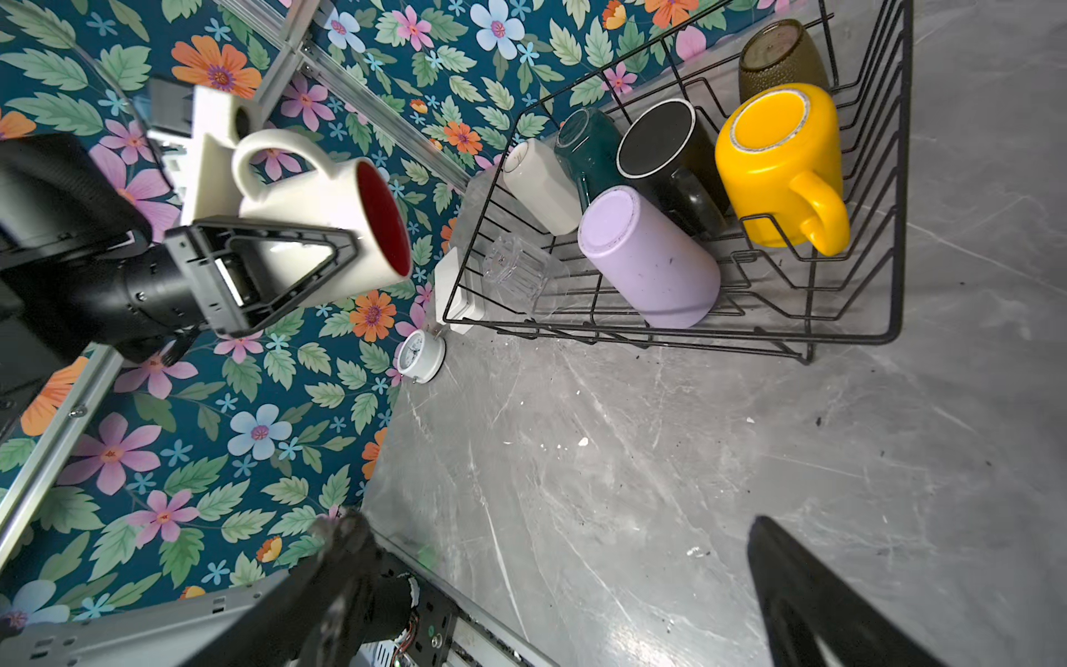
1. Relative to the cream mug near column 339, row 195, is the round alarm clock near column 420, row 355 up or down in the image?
down
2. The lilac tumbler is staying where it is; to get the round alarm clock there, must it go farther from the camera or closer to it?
closer
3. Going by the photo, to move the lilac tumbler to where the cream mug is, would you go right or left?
left
